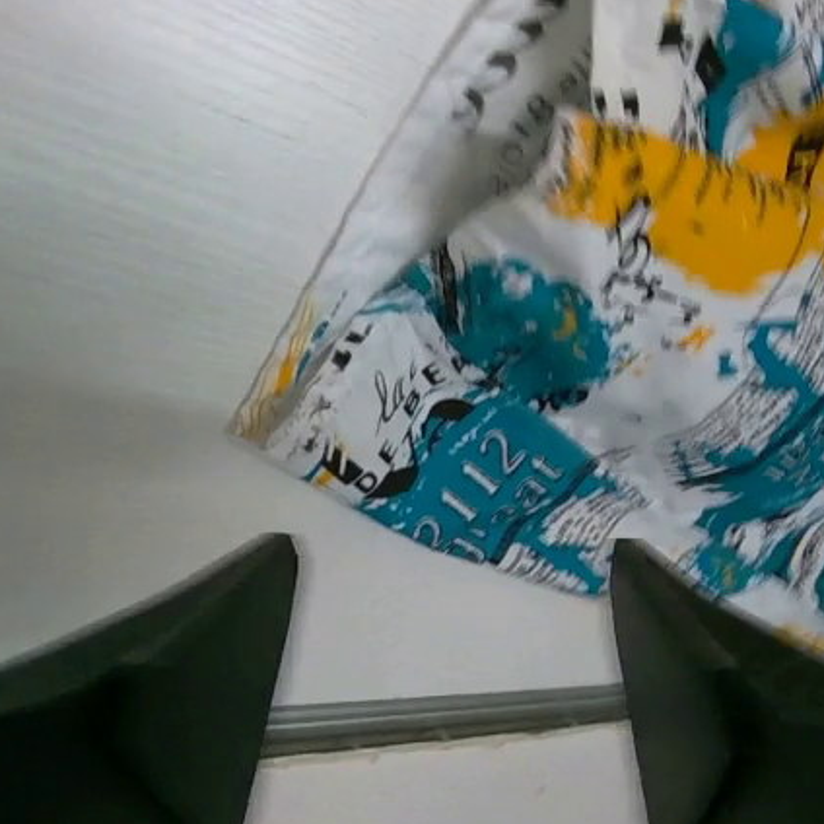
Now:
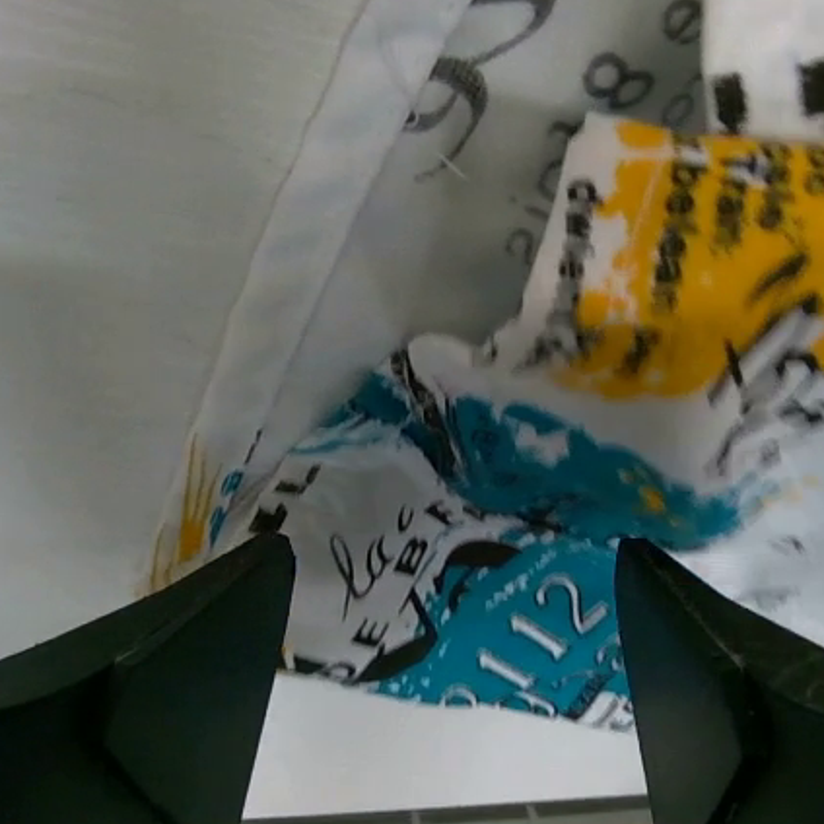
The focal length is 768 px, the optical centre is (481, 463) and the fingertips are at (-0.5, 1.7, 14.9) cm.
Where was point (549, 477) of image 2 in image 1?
[517, 310]
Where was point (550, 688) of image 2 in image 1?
[485, 528]
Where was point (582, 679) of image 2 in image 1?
[505, 519]
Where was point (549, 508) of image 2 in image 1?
[500, 364]
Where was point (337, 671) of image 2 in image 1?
[366, 481]
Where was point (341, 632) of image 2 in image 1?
[373, 445]
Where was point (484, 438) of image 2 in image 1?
[484, 287]
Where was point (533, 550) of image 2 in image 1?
[483, 406]
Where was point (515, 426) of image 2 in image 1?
[506, 272]
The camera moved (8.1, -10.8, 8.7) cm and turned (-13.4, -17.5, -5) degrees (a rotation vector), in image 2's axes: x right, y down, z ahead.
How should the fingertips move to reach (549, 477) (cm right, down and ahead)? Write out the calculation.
Match in image 1: (517, 310)
Lens distortion: small
Corrected for the turn = (517, 310) rotated by (13.4, 17.5, 5) degrees = (802, 106)
Shift in y = 106 - 477 = -371 px
Pixels from centre = 106 - 463 = -357 px
Depth = (focal length * move down - pixels from centre * move ahead) / shift = (768 * (-10.8) - (-357) * 8.7) / (-371) = (-8294.4 - (-3105.9)) / (-371) = -5188.5 / (-371) = 14.0 cm
Right of the camera = (x - centre x) * depth / focal length = (549 - 481) * 14.0 / 768 = 1.2 cm
Down from the camera = (y - centre y) * depth / focal length = (477 - 463) * 14.0 / 768 = 0.3 cm
From the fingertips = (right, down, depth) - fingertips = (1.2, 0.3, 14.0) - (-0.5, 1.7, 14.9) = (1.7, -1.4, -0.9) cm
Between the fingers? maybe
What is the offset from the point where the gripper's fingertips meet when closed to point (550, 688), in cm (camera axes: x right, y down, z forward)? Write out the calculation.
Match in image 1: (485, 528)
Lens distortion: small
Corrected for the turn = (485, 528) rotated by (13.4, 17.5, 5) degrees = (731, 356)
Shift in y = 356 - 688 = -332 px
Pixels from centre = 356 - 463 = -107 px
Depth = (focal length * move down - pixels from centre * move ahead) / shift = (768 * (-10.8) - (-107) * 8.7) / (-332) = (-8294.4 - (-930.9)) / (-332) = -7363.5 / (-332) = 22.2 cm
Right of the camera = (x - centre x) * depth / focal length = (550 - 481) * 22.2 / 768 = 2.0 cm
Down from the camera = (y - centre y) * depth / focal length = (688 - 463) * 22.2 / 768 = 6.5 cm
From the fingertips = (right, down, depth) - fingertips = (2.0, 6.5, 22.2) - (-0.5, 1.7, 14.9) = (2.5, 4.8, 7.3) cm
Between the fingers? no
